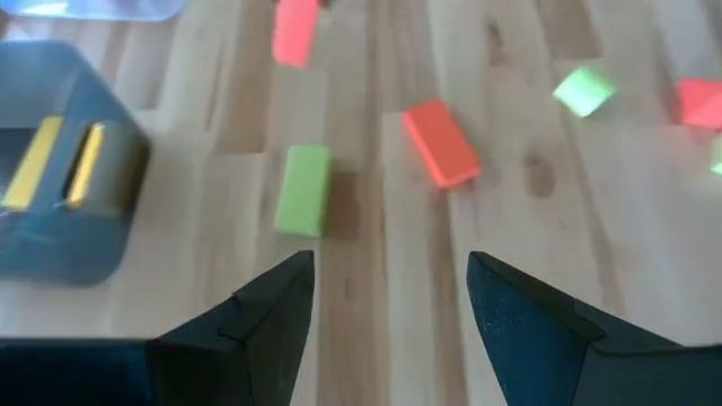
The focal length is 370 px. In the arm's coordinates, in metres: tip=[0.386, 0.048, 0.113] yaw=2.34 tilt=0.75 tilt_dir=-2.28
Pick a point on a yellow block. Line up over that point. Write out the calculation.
Yellow block: at (94, 142)
Where the gripper would land: (398, 315)
Error right in the image: about -0.177 m
Error up in the image: about 0.093 m
Image right, in the arm's axes = (cos(yaw), sin(yaw)) = (cos(2.34), sin(2.34)) = (-0.696, 0.718)
Image up, in the arm's axes = (-sin(yaw), cos(yaw)) = (-0.718, -0.696)
Move = error right * image right + error up * image up = -0.177 * (-0.696, 0.718) + 0.093 * (-0.718, -0.696) = (0.056, -0.192) m
New position = tip + move = (0.386, 0.048) + (0.056, -0.192) = (0.442, -0.144) m
Length of the move = sqrt(0.056^2 + (-0.192)^2) = 0.200 m
Already lined up (within 0.02 m)? 0.200 >= 0.02, so no
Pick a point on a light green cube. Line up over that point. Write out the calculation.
Light green cube: at (305, 190)
Where the gripper would land: (398, 315)
Error right in the image: about -0.059 m
Error up in the image: about 0.079 m
Image right, in the arm's axes = (cos(yaw), sin(yaw)) = (cos(2.34), sin(2.34)) = (-0.696, 0.718)
Image up, in the arm's axes = (-sin(yaw), cos(yaw)) = (-0.718, -0.696)
Move = error right * image right + error up * image up = -0.059 * (-0.696, 0.718) + 0.079 * (-0.718, -0.696) = (-0.016, -0.097) m
New position = tip + move = (0.386, 0.048) + (-0.016, -0.097) = (0.370, -0.049) m
Length of the move = sqrt((-0.016)^2 + (-0.097)^2) = 0.098 m
Already lined up (within 0.02 m)? 0.098 >= 0.02, so no
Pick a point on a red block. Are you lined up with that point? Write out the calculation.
Red block: at (701, 91)
Where the gripper would land: (398, 315)
Error right in the image: about 0.213 m
Error up in the image: about 0.143 m
Image right, in the arm's axes = (cos(yaw), sin(yaw)) = (cos(2.34), sin(2.34)) = (-0.696, 0.718)
Image up, in the arm's axes = (-sin(yaw), cos(yaw)) = (-0.718, -0.696)
Move = error right * image right + error up * image up = 0.213 * (-0.696, 0.718) + 0.143 * (-0.718, -0.696) = (-0.251, 0.053) m
New position = tip + move = (0.386, 0.048) + (-0.251, 0.053) = (0.135, 0.101) m
Length of the move = sqrt((-0.251)^2 + 0.053^2) = 0.257 m
Lined up (within 0.02 m)? 0.257 >= 0.02, so no
